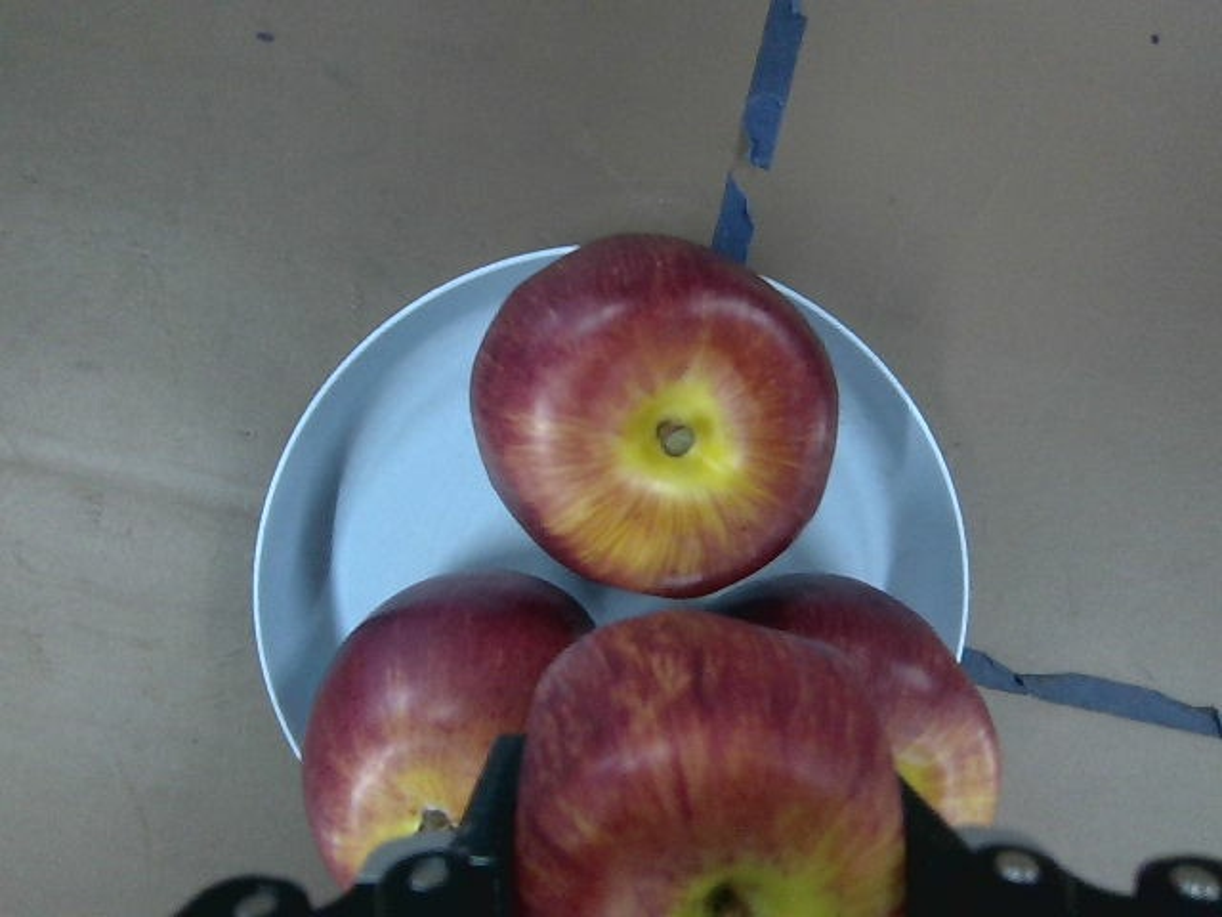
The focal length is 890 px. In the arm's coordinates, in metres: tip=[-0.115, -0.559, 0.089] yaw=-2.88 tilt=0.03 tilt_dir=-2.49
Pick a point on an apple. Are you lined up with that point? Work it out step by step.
Apple: at (655, 390)
Going straight down, the gripper lands at: (650, 639)
Error right in the picture ≈ -0.002 m
Error up in the picture ≈ 0.070 m
Picture right, in the arm's axes = (cos(yaw), sin(yaw)) = (cos(-2.88), sin(-2.88)) = (-0.966, -0.259)
Picture up, in the arm's axes = (-sin(yaw), cos(yaw)) = (0.259, -0.966)
Move = error right · picture right + error up · picture up = -0.002 · (-0.966, -0.259) + 0.070 · (0.259, -0.966) = (0.020, -0.067) m
New position = tip + move = (-0.115, -0.559) + (0.020, -0.067) = (-0.095, -0.626) m
Length of the move = √(0.020² + (-0.067)²) = 0.070 m
Lined up (within 0.02 m)? 0.070 ≥ 0.02, so no
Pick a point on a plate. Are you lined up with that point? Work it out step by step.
Plate: at (379, 505)
Going straight down, the gripper lands at: (650, 639)
Error right in the picture ≈ -0.072 m
Error up in the picture ≈ 0.041 m
Picture right, in the arm's axes = (cos(yaw), sin(yaw)) = (cos(-2.88), sin(-2.88)) = (-0.966, -0.259)
Picture up, in the arm's axes = (-sin(yaw), cos(yaw)) = (0.259, -0.966)
Move = error right · picture right + error up · picture up = -0.072 · (-0.966, -0.259) + 0.041 · (0.259, -0.966) = (0.080, -0.021) m
New position = tip + move = (-0.115, -0.559) + (0.080, -0.021) = (-0.035, -0.580) m
Length of the move = √(0.080² + (-0.021)²) = 0.083 m
Lined up (within 0.02 m)? 0.083 ≥ 0.02, so no
